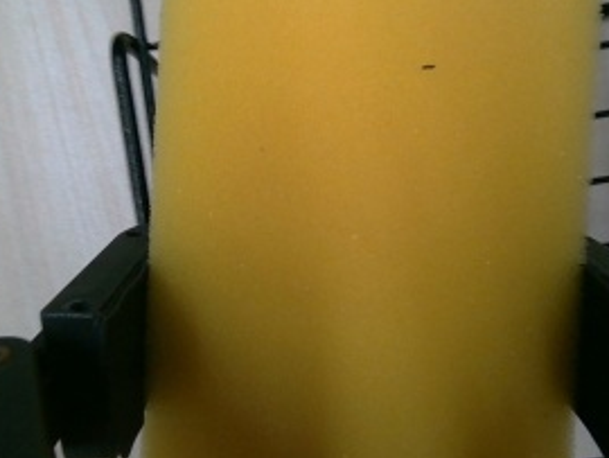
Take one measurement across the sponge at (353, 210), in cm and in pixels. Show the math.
Actual size ≈ 6.2 cm
Edge pixels: (155, 203), (581, 220)
Apparent size = √((581 − 155)² + (220 − 203)²) = 426 px
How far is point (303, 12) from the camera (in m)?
0.063
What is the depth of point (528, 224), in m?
0.066
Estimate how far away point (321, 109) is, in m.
0.063
